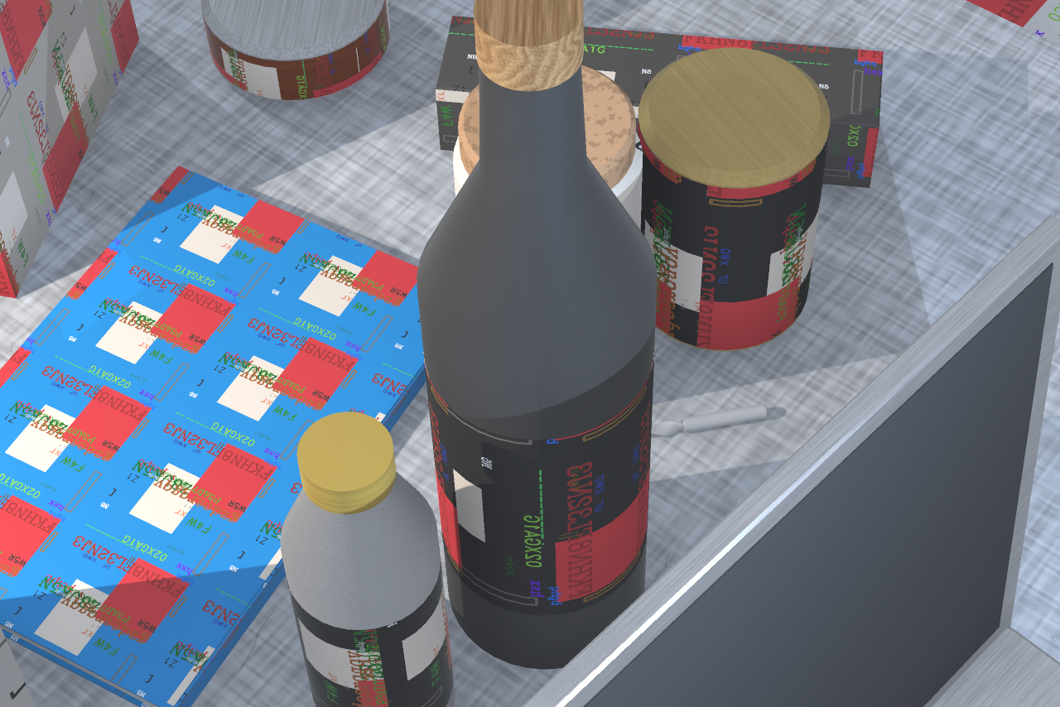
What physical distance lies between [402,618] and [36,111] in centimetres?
32.2

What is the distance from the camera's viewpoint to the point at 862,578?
644 millimetres

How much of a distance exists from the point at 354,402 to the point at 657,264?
0.135 meters

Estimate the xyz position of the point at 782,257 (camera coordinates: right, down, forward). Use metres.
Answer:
(0.100, -0.038, 0.837)

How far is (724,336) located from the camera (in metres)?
0.868

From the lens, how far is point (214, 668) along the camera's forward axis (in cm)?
79.2

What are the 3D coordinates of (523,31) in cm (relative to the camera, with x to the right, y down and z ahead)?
(-0.2, -8.7, 57.0)

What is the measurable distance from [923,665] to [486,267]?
22.4 cm

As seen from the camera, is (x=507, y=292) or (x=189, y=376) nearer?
(x=507, y=292)

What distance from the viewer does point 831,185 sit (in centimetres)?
93.5

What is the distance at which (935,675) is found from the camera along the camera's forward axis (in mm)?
748

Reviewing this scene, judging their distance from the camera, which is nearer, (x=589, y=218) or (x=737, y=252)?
(x=589, y=218)

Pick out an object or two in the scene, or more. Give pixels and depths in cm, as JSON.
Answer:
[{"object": "can", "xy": [731, 194], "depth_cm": 79.8}]

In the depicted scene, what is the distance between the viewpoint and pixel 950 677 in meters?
0.762

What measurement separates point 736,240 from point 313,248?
0.193 m

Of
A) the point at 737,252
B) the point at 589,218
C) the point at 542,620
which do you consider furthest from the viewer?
the point at 737,252

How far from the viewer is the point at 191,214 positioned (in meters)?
0.918

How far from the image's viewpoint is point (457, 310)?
645 mm
